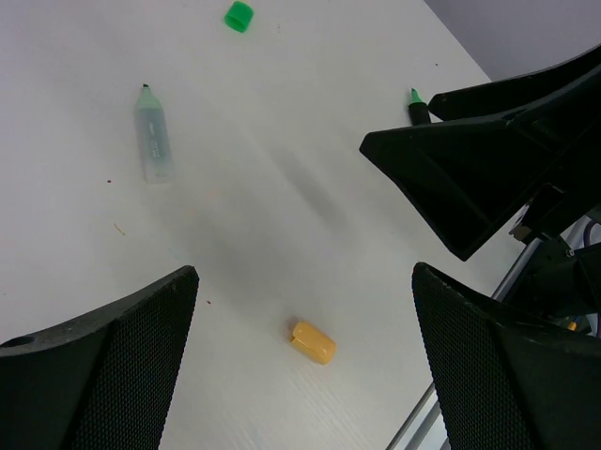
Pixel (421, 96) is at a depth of 51.1 cm.
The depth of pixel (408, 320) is 38.6 cm.
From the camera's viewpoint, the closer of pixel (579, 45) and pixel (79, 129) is pixel (79, 129).
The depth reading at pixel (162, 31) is 39.0 cm.
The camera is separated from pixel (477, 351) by 9.3 cm.
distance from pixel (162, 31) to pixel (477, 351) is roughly 43.0 cm
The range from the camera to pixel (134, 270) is 30.4 cm.
